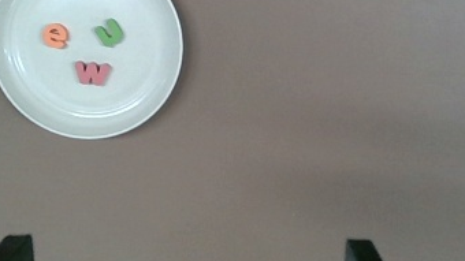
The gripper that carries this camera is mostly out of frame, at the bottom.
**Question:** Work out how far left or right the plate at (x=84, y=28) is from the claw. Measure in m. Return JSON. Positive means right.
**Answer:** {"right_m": -0.138}

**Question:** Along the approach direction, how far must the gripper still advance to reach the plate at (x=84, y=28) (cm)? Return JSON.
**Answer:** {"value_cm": 40.4}

